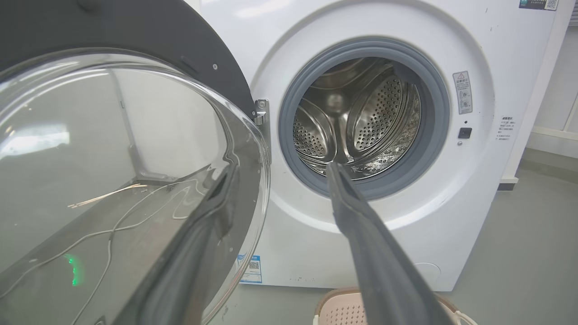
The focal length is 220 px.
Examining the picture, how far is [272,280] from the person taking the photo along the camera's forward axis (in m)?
0.633

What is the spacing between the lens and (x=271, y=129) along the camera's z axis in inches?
18.49

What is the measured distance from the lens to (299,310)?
60.4cm

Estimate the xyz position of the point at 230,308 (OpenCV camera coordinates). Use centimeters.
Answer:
(-16.1, 42.8, 61.1)

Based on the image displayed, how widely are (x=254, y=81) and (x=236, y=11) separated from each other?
0.386 ft

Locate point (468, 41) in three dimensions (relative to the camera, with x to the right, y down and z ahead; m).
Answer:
(0.310, -0.199, 0.368)

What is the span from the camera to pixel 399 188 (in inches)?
19.79

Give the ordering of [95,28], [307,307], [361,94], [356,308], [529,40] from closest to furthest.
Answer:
[95,28] < [529,40] < [356,308] < [307,307] < [361,94]

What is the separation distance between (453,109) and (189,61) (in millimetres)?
472

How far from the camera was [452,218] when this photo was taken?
0.503 meters

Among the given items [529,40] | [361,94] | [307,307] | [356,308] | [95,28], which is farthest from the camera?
[361,94]

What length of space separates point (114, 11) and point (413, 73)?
0.458m

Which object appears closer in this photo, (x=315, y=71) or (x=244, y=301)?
(x=315, y=71)

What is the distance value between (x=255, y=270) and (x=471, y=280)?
2.188ft

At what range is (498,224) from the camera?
87.9cm

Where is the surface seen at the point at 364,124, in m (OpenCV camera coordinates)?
(0.290, -0.120, 0.839)

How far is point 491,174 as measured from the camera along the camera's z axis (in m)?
0.452

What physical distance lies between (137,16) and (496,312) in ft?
3.229

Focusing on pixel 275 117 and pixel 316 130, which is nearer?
pixel 275 117

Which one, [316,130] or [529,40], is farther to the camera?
[316,130]

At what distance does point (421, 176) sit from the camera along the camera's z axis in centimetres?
48.7

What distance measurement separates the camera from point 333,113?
83.3 centimetres

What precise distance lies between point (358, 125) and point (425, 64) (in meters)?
0.451
